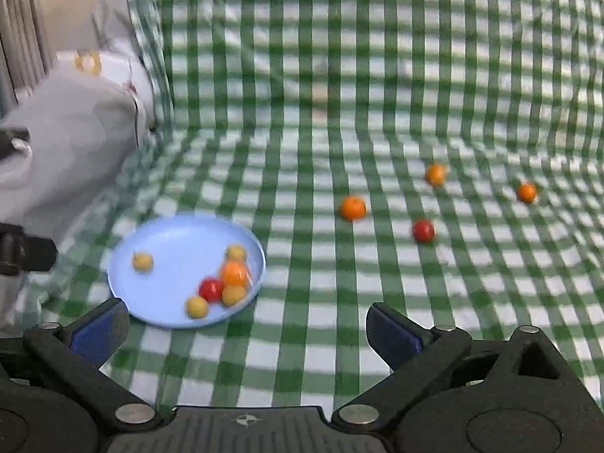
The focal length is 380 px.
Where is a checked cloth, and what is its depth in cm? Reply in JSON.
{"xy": [311, 68], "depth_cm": 75.0}
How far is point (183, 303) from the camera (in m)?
0.442
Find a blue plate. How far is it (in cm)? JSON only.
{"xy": [187, 246], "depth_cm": 52.3}
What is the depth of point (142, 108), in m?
0.734
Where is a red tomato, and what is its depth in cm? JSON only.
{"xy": [210, 290], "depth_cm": 43.4}
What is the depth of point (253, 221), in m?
0.576
